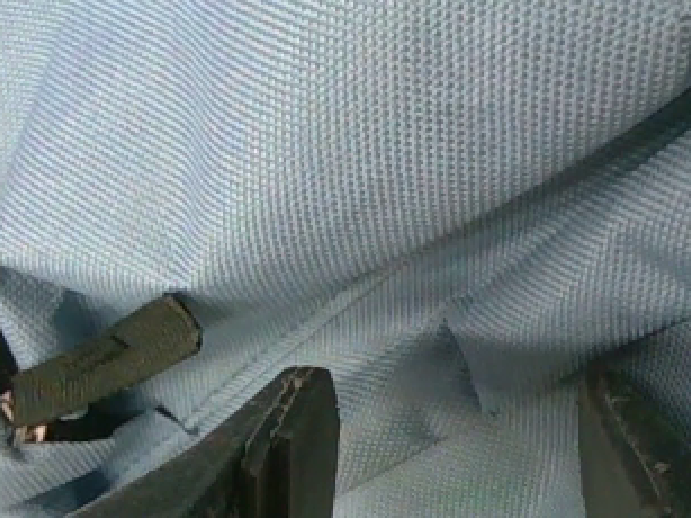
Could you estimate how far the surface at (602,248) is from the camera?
0.121 metres.
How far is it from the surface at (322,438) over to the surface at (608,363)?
0.042 metres.
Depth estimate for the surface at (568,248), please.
0.125 metres.
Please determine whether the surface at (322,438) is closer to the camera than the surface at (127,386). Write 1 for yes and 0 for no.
1
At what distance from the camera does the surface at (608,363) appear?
0.135 metres.
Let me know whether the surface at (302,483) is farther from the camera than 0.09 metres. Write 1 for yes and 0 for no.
1
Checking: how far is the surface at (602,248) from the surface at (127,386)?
0.086 metres.
